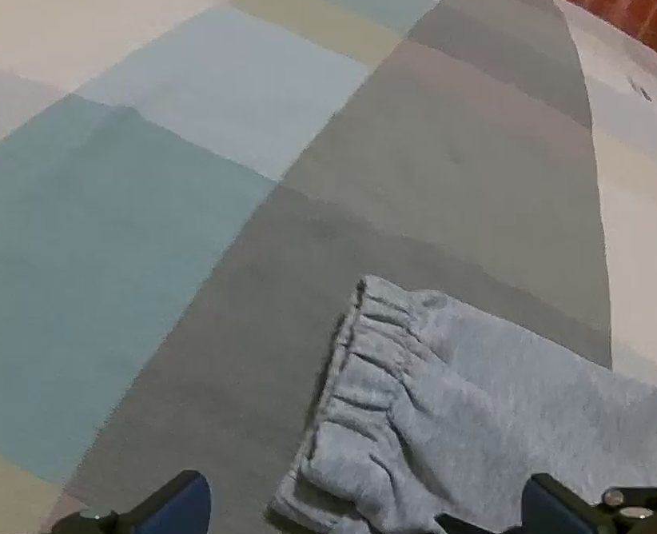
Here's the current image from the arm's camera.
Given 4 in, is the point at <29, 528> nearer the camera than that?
no
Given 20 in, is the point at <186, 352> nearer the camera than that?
yes
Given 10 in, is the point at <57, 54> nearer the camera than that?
no
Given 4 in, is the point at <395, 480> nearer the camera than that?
no
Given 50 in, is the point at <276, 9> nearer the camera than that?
yes
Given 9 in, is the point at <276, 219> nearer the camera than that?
no
